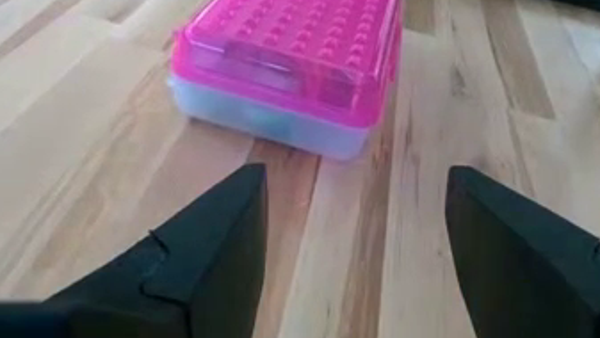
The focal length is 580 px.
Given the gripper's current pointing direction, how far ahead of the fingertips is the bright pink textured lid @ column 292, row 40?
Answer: Along the gripper's pointing direction, the bright pink textured lid @ column 292, row 40 lies ahead of the fingertips by 9.4 inches.
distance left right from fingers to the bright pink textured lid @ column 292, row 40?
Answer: To line the gripper up with the bright pink textured lid @ column 292, row 40, it needs to move 0.9 inches to the left.
